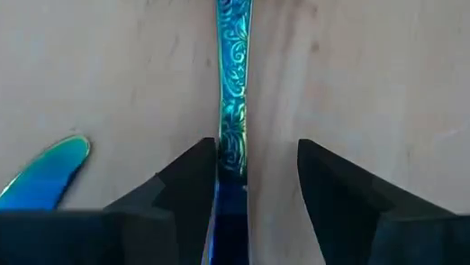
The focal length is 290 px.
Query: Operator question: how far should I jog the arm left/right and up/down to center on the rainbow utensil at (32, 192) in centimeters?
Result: left 8.2, then down 1.1
